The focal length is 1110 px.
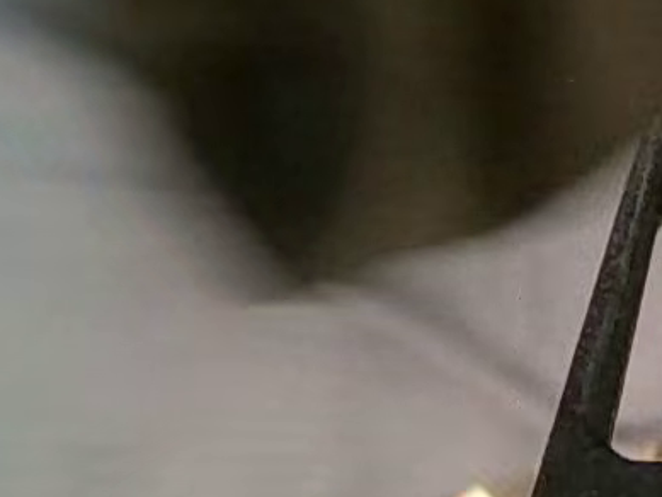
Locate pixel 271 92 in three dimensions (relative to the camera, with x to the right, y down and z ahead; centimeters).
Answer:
(-1.2, -3.4, 25.4)

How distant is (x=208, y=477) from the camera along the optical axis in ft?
1.078

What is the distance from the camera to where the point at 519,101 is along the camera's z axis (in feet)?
0.880

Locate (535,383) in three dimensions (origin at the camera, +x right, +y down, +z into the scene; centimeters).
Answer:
(6.1, 4.1, 33.2)

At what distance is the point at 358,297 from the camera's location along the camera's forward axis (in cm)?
30.3

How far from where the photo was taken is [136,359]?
29.2 centimetres

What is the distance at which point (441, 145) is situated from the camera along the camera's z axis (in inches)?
10.59

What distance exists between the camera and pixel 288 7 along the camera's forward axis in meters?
0.244

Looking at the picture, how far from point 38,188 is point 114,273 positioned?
2.9cm

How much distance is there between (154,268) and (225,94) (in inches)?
1.85

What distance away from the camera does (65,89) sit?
0.794ft

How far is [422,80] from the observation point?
25.9cm

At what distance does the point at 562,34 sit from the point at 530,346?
0.102m

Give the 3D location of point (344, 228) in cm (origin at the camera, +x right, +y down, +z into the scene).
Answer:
(0.4, -0.5, 27.6)

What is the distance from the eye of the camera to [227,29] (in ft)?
0.799

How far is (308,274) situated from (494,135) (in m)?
0.057

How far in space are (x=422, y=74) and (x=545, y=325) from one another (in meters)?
0.097
